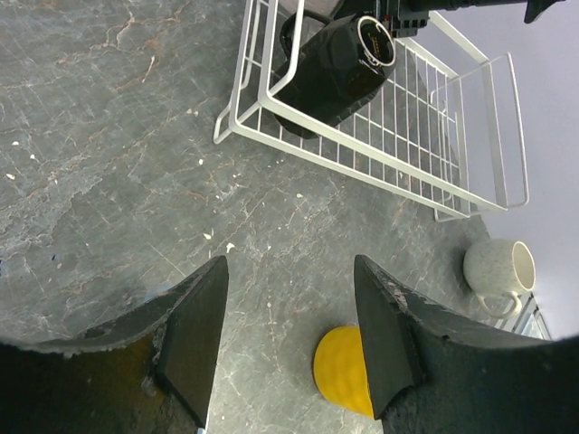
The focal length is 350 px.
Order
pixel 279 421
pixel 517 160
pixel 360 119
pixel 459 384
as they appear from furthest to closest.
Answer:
1. pixel 517 160
2. pixel 360 119
3. pixel 279 421
4. pixel 459 384

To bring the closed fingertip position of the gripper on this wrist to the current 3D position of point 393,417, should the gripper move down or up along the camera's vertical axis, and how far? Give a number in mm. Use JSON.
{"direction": "down", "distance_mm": 33}

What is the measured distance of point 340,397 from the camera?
34.6 centimetres

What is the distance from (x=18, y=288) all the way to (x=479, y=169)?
726 mm

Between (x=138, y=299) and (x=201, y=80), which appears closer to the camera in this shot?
(x=138, y=299)

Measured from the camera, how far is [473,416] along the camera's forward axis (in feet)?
0.187

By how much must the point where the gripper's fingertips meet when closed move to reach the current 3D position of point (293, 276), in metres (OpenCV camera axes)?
(0.001, 0.047, 0.242)

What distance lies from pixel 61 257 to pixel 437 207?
48.9 centimetres

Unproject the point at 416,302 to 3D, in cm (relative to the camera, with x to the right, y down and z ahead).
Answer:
(3.2, 2.3, 9.4)

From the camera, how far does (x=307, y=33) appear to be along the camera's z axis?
486 millimetres

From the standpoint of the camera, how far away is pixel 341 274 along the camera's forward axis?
1.421 ft

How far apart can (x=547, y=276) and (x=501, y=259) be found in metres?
0.246

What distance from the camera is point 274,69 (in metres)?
0.434

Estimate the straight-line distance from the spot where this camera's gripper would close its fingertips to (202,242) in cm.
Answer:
20.6

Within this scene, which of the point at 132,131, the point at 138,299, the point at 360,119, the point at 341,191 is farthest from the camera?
the point at 360,119

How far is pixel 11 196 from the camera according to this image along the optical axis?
25.7 cm

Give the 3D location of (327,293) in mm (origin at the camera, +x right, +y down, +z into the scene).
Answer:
(37, 90, 413)

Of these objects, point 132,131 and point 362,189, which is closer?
point 132,131

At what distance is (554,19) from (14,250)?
2.402 feet

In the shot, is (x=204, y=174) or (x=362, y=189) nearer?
(x=204, y=174)

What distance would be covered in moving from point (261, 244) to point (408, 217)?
10.46 inches

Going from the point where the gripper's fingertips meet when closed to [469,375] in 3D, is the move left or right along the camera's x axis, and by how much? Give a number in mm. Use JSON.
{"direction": "right", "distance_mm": 29}

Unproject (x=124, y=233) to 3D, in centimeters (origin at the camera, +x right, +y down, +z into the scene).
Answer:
(-14.5, 1.5, 29.8)

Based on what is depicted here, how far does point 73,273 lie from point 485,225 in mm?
676

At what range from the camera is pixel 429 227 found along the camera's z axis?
0.565 meters

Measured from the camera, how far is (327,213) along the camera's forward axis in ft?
1.446

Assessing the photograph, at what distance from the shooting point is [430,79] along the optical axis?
659 millimetres
